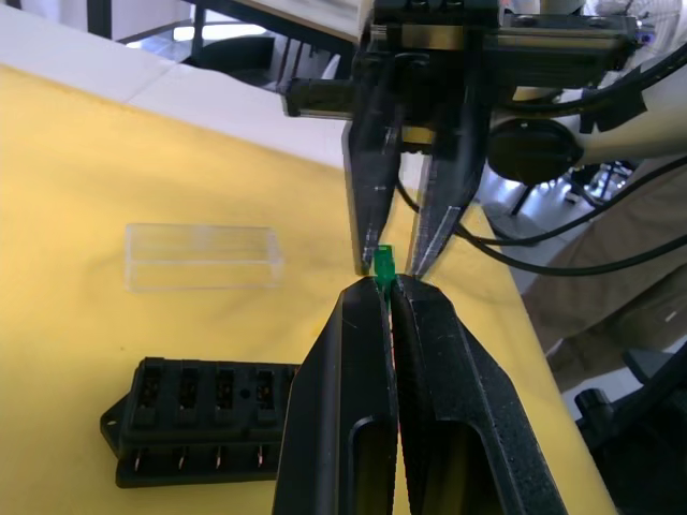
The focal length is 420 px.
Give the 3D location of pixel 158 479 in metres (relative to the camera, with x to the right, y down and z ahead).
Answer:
(-0.069, 0.084, 0.156)

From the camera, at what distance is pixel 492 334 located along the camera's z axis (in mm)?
313

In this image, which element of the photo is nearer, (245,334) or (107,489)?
(107,489)

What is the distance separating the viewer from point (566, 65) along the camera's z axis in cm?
13.3

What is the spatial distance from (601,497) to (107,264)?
0.31 metres

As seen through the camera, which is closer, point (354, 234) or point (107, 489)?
point (354, 234)

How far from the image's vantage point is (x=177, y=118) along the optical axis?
16.90 inches

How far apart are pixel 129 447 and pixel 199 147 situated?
0.30m

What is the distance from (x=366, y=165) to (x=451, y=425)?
0.271 feet

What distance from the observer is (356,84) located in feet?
0.48

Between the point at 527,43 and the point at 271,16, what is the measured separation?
0.84 m

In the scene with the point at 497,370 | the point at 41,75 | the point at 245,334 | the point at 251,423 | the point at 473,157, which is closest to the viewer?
the point at 497,370

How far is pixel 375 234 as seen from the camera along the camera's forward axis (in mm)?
110

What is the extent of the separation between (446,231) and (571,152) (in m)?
0.20

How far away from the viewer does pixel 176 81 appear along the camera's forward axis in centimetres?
51.1

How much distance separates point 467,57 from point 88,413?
202 mm

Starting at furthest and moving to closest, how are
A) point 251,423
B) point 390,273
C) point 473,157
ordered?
point 251,423 → point 473,157 → point 390,273

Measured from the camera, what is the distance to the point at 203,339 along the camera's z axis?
223 mm

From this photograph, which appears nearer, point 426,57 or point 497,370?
point 497,370

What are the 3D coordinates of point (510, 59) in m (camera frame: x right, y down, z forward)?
(0.054, -0.063, 0.135)

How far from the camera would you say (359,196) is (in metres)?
0.11

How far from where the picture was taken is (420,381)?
0.06 meters

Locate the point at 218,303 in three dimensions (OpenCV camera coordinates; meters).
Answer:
(-0.073, 0.027, 0.245)
